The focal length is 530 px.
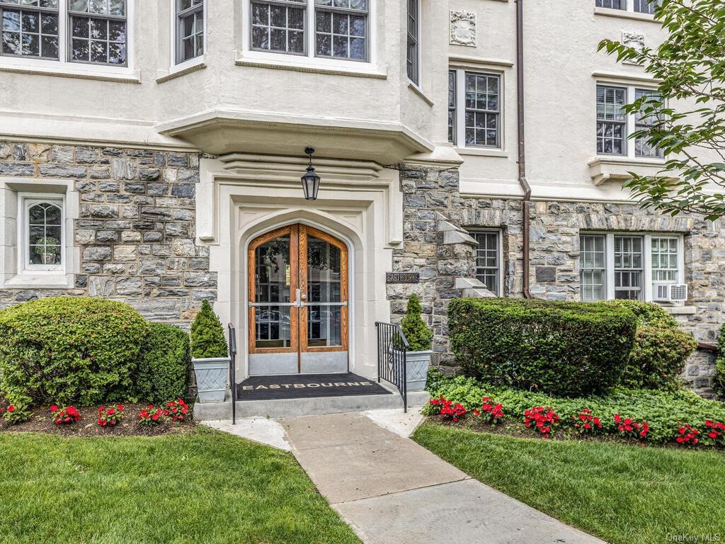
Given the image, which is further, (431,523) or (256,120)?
(256,120)

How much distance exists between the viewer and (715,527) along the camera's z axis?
354cm

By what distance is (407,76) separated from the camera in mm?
7793

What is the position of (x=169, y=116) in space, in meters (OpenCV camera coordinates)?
(-2.62, -2.11, 7.19)

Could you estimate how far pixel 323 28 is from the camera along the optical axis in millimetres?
7348

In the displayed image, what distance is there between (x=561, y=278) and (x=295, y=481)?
7.67 metres

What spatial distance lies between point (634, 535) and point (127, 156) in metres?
6.95

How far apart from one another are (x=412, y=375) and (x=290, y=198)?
3.08m

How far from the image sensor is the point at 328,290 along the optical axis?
8445mm

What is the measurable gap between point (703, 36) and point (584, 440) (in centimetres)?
404

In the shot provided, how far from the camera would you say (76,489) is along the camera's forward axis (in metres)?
3.99

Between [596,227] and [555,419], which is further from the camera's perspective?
[596,227]

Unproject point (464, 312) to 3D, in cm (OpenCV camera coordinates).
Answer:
(142, 57, 742)

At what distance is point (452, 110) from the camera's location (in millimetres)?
10281

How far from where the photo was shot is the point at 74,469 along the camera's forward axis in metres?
4.39

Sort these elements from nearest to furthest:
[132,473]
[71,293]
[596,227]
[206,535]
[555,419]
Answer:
[206,535] → [132,473] → [555,419] → [71,293] → [596,227]

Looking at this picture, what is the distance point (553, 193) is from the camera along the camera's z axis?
411 inches

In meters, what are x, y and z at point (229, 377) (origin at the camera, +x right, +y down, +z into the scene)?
(-1.77, 1.41, 7.07)

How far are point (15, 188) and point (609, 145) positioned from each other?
10.7m

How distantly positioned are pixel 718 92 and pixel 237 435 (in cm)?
593

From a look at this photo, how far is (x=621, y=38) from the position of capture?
10.9 m

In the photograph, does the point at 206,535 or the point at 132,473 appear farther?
the point at 132,473

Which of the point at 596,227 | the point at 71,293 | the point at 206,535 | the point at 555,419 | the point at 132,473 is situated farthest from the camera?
the point at 596,227
